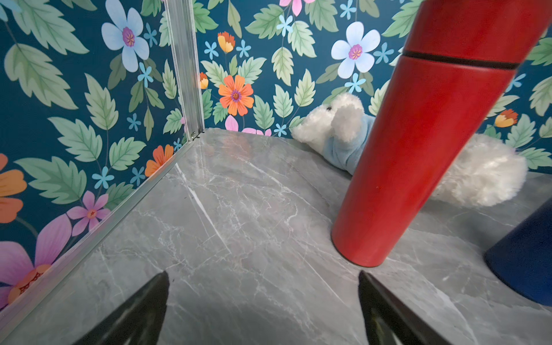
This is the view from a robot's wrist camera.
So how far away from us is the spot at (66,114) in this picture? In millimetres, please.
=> 237 mm
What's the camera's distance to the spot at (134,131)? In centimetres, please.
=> 34.2 cm
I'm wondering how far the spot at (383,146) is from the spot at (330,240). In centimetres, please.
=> 13.5 cm
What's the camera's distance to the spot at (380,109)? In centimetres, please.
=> 16.1 cm
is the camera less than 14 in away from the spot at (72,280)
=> yep
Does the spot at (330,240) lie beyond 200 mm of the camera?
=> yep
